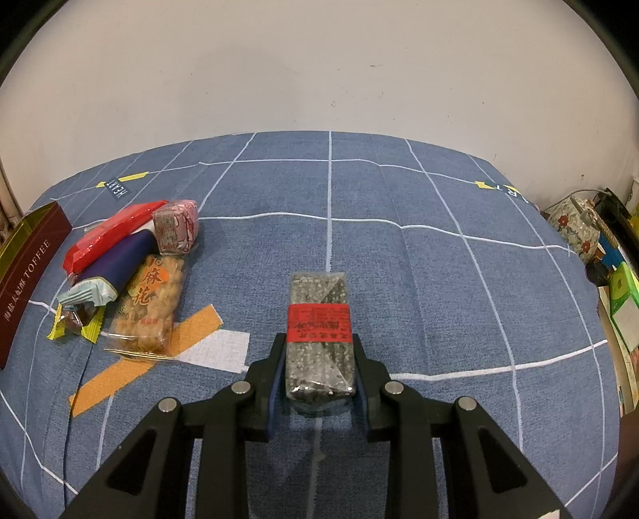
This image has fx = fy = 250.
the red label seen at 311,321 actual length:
26mm
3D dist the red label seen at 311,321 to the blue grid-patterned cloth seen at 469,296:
121mm
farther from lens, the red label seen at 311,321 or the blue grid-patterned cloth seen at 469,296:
The blue grid-patterned cloth
